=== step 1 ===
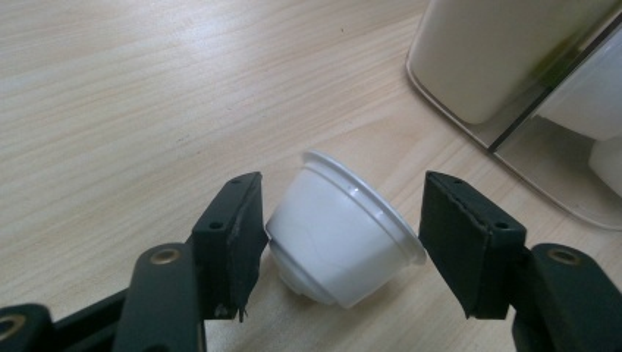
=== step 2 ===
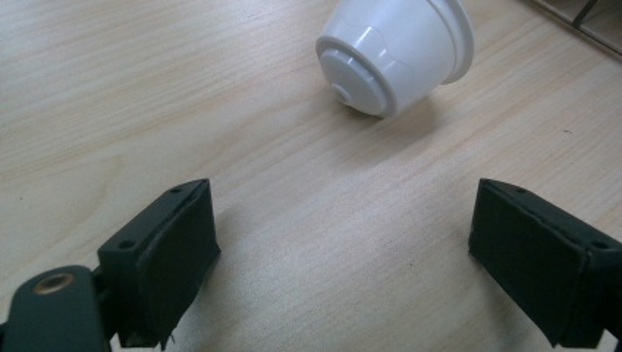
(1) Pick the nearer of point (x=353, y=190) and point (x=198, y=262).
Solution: point (x=198, y=262)
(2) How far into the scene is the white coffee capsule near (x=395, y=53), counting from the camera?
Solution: 98 mm
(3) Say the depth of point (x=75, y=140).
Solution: 128 mm
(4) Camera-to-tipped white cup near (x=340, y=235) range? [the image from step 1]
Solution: 77 mm
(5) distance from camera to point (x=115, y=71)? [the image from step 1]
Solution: 169 mm
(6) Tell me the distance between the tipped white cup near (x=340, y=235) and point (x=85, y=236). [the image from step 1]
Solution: 106 mm
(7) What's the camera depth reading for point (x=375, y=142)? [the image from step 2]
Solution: 127 mm
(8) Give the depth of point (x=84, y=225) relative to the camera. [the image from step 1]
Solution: 125 mm
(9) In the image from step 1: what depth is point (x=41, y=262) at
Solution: 116 mm
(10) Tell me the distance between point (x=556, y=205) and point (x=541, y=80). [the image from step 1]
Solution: 63 mm
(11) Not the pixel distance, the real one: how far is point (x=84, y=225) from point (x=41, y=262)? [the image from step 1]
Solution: 18 mm
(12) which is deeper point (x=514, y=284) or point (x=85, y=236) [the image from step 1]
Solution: point (x=85, y=236)
